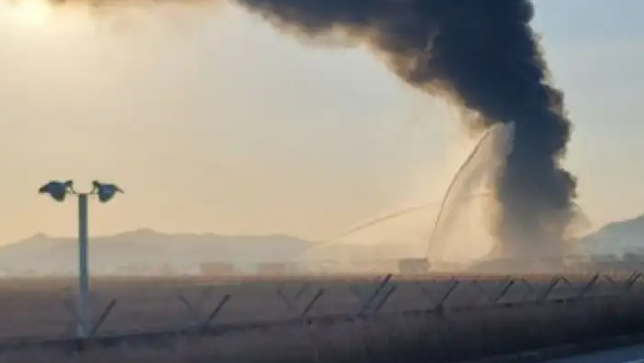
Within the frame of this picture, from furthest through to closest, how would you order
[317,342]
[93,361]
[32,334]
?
[32,334] → [317,342] → [93,361]

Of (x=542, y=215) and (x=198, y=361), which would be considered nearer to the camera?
(x=198, y=361)

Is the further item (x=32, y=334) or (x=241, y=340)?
(x=32, y=334)

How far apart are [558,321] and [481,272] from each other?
49.4 metres

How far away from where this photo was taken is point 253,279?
78974 mm

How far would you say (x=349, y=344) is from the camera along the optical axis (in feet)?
51.4

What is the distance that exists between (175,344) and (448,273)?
2317 inches

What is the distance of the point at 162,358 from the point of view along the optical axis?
13631 mm

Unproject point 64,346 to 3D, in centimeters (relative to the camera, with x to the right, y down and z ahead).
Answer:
(-280, 179, 1398)

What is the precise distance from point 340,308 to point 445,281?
24560mm

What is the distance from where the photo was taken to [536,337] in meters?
17.9

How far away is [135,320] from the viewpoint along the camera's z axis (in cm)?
3277

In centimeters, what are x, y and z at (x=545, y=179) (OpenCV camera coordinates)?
(1015, -8, 5774)

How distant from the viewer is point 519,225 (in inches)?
2379

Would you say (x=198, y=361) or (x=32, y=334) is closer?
(x=198, y=361)

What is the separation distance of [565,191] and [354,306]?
25.4 metres

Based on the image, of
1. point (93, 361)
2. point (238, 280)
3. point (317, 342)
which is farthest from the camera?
point (238, 280)

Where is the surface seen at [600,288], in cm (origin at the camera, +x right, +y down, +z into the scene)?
(729, 281, 3341)

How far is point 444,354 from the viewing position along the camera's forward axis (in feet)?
53.0

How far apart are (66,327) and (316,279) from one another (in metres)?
47.5

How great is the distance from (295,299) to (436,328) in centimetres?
2251

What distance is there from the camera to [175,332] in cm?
1569

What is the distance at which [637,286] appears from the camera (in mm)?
30420
